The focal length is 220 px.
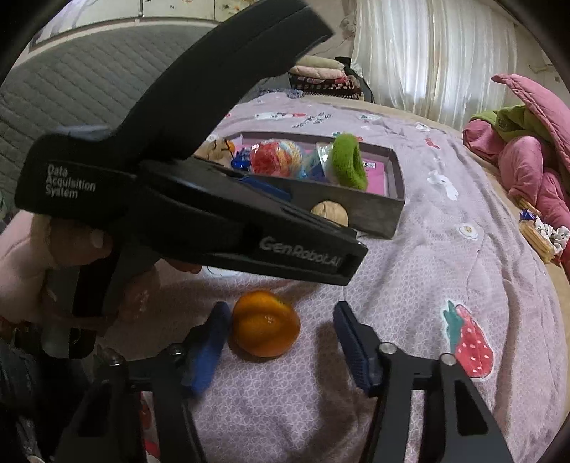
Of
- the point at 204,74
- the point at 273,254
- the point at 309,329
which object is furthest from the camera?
the point at 309,329

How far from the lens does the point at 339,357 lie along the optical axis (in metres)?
0.111

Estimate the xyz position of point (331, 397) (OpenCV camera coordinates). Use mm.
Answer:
(25, 77, 93)

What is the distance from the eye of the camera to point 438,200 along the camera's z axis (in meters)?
0.239

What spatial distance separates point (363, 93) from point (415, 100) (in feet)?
2.172

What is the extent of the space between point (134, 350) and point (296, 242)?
13.0 cm

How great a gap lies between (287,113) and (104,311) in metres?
0.761

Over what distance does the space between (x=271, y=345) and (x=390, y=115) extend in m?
0.993

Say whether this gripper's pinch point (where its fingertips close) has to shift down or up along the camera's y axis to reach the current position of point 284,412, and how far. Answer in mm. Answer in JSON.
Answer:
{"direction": "down", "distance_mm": 46}

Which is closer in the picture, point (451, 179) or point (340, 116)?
point (451, 179)

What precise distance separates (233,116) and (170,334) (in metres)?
0.714

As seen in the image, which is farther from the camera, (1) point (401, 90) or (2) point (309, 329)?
(1) point (401, 90)

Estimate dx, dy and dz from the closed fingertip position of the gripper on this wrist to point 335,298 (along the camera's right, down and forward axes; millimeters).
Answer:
(34, -3, 13)

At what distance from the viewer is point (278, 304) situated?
0.111m

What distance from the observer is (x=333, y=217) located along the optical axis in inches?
6.49

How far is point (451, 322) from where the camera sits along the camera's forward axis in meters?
0.106

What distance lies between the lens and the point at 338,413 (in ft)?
0.279

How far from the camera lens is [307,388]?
9.8 centimetres

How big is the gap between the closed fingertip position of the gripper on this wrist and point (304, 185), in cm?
11.0

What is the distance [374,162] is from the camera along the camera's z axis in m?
0.324

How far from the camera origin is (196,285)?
0.496ft

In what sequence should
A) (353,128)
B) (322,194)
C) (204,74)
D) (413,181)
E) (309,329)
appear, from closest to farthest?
1. (204,74)
2. (309,329)
3. (322,194)
4. (413,181)
5. (353,128)

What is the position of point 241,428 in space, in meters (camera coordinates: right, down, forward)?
(-0.022, 0.092, 0.083)

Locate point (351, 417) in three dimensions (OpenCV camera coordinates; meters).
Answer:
(0.034, 0.085, 0.082)

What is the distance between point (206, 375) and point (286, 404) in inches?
1.93

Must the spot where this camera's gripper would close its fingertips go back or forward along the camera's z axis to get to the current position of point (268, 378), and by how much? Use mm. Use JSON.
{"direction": "back", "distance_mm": 26}
